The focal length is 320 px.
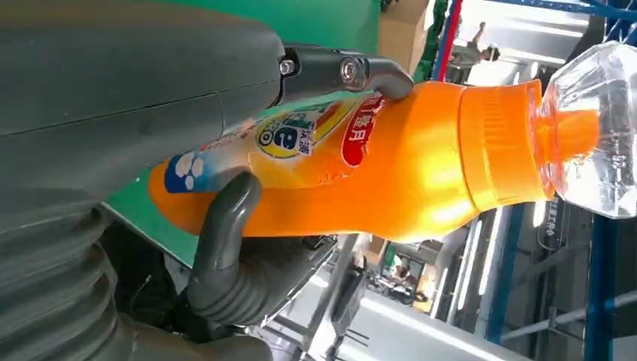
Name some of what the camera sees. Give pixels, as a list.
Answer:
- bottle (391,173)

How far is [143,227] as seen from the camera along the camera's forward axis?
0.329m
